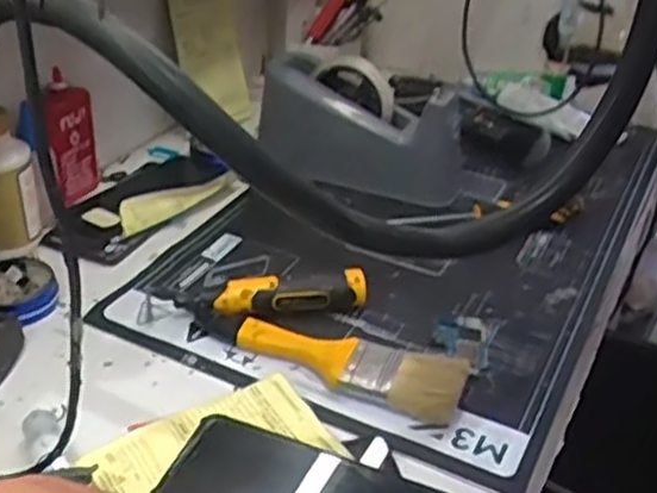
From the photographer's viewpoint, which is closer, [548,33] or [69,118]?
[69,118]

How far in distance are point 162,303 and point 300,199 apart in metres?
0.30

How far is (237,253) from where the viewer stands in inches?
29.14

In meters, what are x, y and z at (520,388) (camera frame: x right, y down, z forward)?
(0.138, 0.102, 0.598)

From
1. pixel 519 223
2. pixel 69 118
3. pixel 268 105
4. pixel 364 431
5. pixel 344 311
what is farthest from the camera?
pixel 268 105

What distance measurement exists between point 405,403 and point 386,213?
0.34 metres

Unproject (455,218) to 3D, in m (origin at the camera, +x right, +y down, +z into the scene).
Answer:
(0.123, -0.027, 0.806)

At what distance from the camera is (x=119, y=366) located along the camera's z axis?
595 millimetres

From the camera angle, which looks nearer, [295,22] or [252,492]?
[252,492]

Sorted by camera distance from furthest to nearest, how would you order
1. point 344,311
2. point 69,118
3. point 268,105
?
point 268,105 > point 69,118 > point 344,311

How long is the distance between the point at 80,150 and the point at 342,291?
0.995 ft

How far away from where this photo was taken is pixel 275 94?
853mm

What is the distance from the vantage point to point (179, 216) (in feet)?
2.49

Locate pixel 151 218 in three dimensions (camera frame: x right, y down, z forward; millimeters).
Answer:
(-155, -25, 731)

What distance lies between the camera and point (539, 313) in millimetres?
674

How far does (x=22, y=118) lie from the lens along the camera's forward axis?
717mm

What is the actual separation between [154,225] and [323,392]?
24.3cm

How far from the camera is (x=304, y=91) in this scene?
0.85m

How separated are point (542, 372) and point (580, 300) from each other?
106 millimetres

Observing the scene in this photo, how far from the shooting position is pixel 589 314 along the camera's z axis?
689 mm

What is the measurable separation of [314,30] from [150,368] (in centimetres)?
63.5

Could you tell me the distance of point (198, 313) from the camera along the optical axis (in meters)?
0.63

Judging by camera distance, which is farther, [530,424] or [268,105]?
[268,105]
